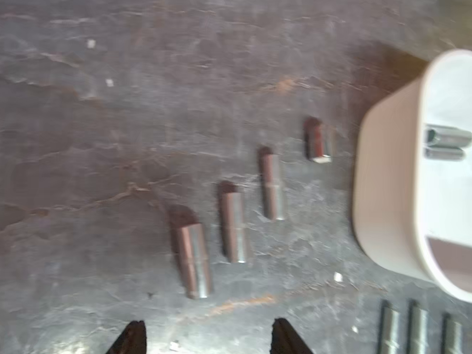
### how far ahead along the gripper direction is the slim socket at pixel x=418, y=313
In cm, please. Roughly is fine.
8 centimeters.

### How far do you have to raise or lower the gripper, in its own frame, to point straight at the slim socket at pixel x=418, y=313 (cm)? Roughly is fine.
Move 10 centimeters down.

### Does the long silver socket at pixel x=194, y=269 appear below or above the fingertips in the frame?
The long silver socket at pixel x=194, y=269 appears above the fingertips in the frame.

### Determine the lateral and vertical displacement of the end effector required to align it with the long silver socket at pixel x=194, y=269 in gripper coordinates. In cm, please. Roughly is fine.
1 centimeter to the left, then 3 centimeters down.

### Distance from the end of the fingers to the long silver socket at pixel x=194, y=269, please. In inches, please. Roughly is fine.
3 inches.

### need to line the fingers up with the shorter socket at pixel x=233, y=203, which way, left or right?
Right.

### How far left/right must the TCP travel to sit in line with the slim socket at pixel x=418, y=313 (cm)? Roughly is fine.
19 centimeters to the right.

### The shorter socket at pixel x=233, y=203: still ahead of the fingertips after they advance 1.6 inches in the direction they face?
Yes.

